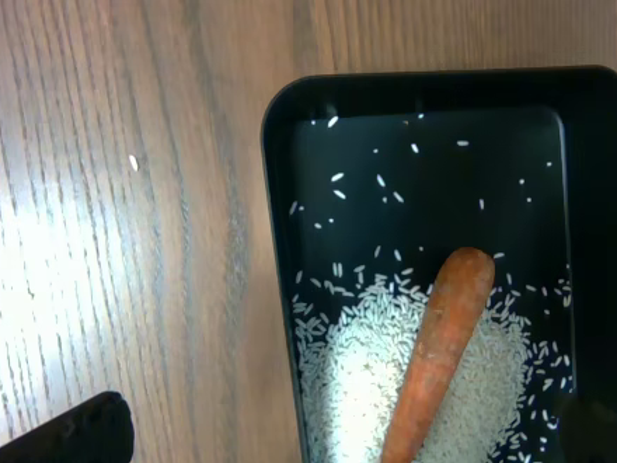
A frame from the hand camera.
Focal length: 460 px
Measured from the fingertips, the black tray @ (544, 121) is 8.9in away.
Measured from the fingertips, the carrot @ (464, 282) is 5.6in away.
